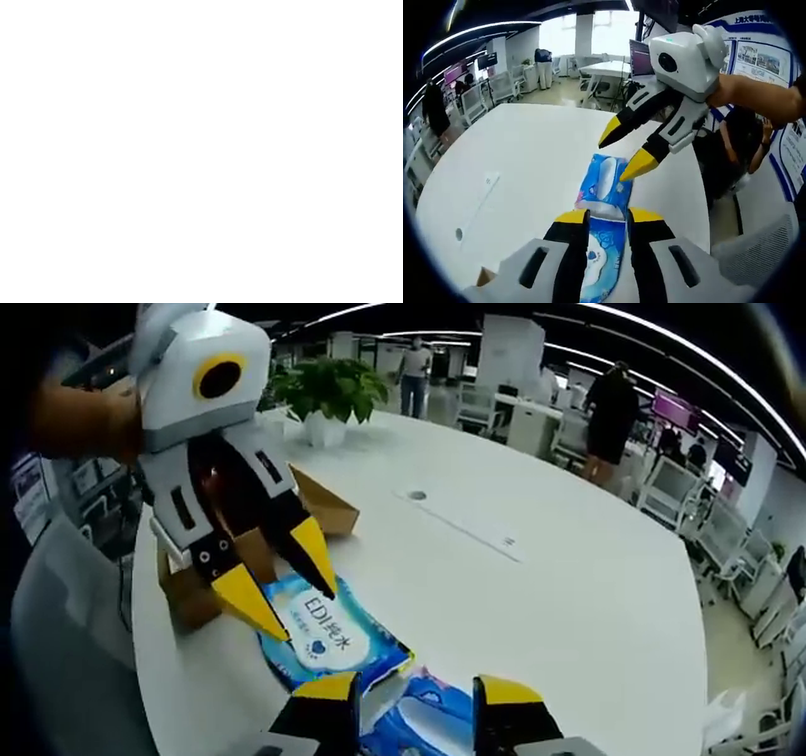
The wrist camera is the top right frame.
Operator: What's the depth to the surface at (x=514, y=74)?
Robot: approximately 236.3 cm
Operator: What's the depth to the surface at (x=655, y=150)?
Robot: approximately 13.3 cm
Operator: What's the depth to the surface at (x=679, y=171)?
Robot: approximately 34.4 cm
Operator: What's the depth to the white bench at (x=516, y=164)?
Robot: approximately 32.2 cm
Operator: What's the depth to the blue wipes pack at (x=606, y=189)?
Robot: approximately 23.4 cm
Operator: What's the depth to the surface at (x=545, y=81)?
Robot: approximately 311.8 cm
